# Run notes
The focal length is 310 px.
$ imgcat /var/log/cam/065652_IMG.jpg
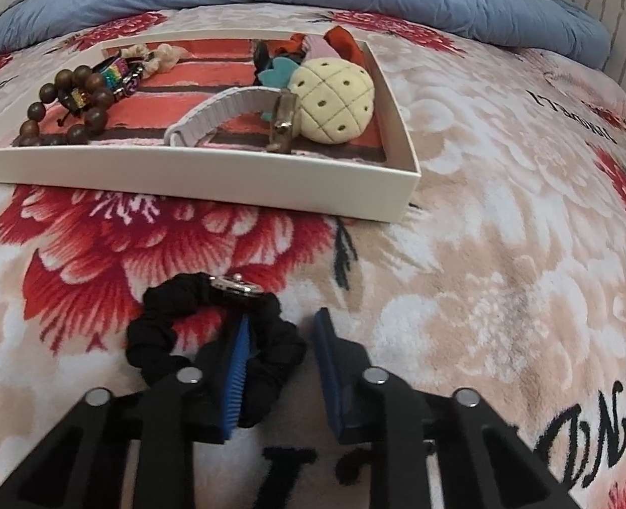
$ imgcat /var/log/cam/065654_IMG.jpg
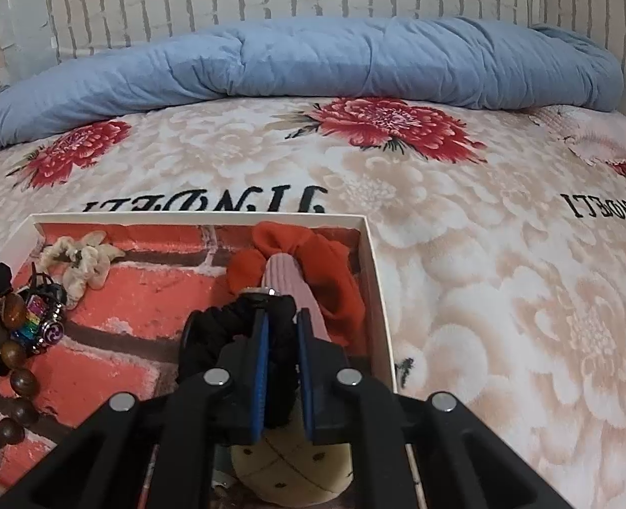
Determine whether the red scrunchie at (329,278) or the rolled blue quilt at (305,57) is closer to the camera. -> The red scrunchie.
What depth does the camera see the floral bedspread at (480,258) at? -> 225 mm.
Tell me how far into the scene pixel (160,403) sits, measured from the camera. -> 69 mm.
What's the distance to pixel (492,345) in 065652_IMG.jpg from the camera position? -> 126 mm.
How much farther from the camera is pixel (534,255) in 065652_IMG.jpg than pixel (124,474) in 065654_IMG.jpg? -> 111 mm.
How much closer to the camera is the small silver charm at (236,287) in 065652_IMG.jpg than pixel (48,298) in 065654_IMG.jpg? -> 45 mm.
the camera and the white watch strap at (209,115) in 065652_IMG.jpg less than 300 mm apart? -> Yes.
